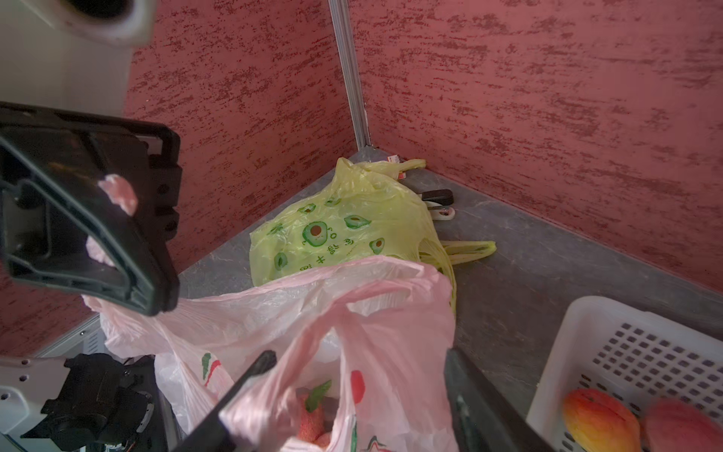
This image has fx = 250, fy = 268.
Prompt: How far is the white basket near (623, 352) in front of your fingers, counting only the gripper's forward direction?
A: 148 mm B: 284 mm
Response: A

Prompt: How far is the peach near (603, 427) in front of your fingers, counting only the gripper's forward direction?
A: 13 mm B: 83 mm C: 44 mm D: 24 mm
Response: B

Prompt: up or down, end-effector frame, gripper line to the peach near (603, 427), how far
A: 204 mm down B: 204 mm up
Response: A

Prompt: How far does the white basket sit to either side of the jaws?
A: 321 mm to the right B: 321 mm to the left
Response: A

Prompt: How far must the arm move sideways so the gripper is aligned with the peach near (603, 427)?
A: 251 mm to the left B: 251 mm to the right
Response: B

